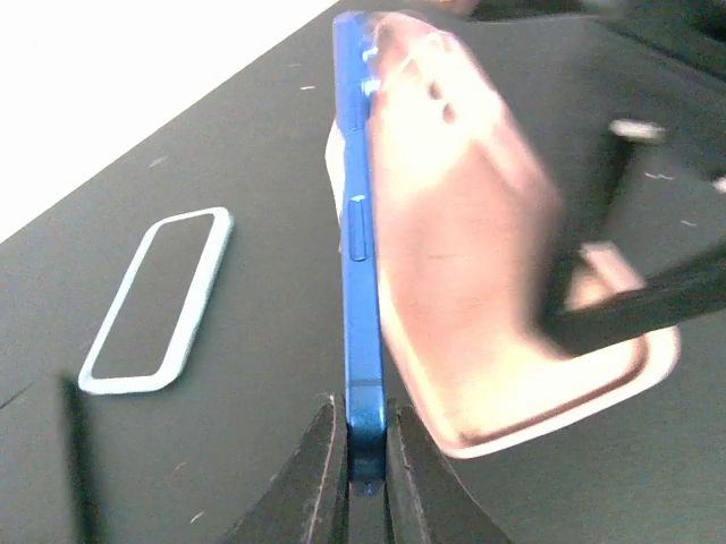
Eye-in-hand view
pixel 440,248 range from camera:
14 cm
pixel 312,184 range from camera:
36 cm
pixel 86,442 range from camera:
28 cm
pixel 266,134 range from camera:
43 cm
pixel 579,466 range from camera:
18 cm
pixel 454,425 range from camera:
15 cm
